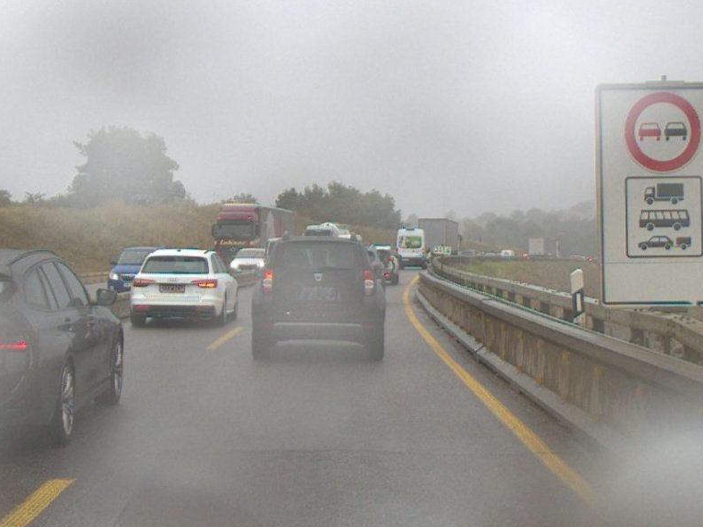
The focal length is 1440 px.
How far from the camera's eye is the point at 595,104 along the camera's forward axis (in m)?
13.6

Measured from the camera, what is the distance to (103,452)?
9172 mm

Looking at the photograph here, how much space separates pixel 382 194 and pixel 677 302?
9.55 ft

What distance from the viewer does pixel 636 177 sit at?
534 inches

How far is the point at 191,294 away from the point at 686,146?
14.2 m

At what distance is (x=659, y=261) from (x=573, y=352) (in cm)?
114

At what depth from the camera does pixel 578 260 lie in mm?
13686

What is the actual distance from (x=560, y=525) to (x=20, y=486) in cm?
588

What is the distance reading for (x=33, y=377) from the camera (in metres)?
9.18

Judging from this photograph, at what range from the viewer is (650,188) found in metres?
13.5

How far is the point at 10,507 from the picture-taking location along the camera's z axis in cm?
912

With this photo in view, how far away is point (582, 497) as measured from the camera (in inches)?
532

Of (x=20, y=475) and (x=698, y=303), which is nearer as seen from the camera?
(x=20, y=475)

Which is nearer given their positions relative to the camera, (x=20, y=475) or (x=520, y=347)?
(x=20, y=475)

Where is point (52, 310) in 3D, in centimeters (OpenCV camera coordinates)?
(-196, 29, 938)

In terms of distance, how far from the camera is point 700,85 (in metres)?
13.5

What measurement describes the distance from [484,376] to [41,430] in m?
5.55

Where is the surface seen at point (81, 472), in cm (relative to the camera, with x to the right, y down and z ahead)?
(-179, 133, 957)

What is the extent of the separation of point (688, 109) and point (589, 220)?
1340 mm

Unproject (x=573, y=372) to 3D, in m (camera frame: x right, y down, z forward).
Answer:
(2.08, 0.98, 13.61)
